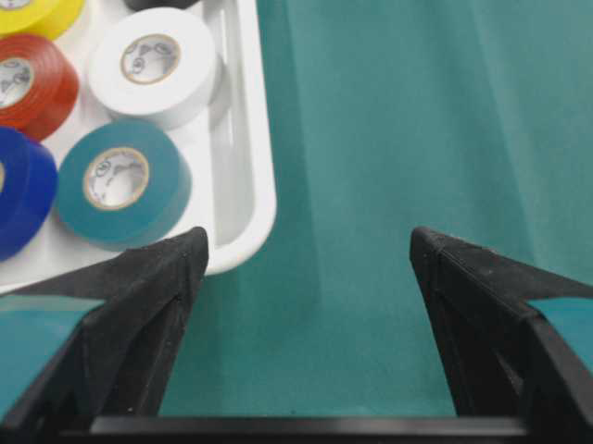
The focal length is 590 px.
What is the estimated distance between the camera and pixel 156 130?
0.32 m

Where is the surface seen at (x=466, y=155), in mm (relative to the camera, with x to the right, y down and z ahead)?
(94, -33, 310)

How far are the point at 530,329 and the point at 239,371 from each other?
213 millimetres

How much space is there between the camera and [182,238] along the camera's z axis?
0.15 metres

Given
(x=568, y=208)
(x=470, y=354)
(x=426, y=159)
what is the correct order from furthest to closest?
(x=426, y=159) → (x=568, y=208) → (x=470, y=354)

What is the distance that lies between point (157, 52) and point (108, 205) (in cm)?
10.6

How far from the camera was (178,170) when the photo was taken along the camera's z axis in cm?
31.3

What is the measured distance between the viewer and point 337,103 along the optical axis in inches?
13.24

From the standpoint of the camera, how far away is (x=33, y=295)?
0.354 ft

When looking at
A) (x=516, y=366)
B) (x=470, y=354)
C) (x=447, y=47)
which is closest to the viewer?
(x=516, y=366)

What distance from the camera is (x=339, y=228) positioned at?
306 millimetres

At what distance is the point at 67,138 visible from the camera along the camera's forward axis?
0.36m

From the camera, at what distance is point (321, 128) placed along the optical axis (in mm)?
332

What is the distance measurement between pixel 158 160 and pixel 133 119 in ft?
0.12

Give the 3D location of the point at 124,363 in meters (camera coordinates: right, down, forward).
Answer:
(-0.036, 0.032, 0.130)

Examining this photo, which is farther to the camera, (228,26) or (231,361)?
(228,26)

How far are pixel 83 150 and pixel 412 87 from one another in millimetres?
187

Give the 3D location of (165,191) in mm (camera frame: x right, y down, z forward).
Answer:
(-64, -14, 309)

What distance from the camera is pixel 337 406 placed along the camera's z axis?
0.27 m

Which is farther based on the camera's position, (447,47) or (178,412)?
(447,47)

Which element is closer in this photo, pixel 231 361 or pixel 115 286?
pixel 115 286

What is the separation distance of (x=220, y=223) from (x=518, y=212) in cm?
15.3

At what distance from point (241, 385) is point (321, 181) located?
114mm
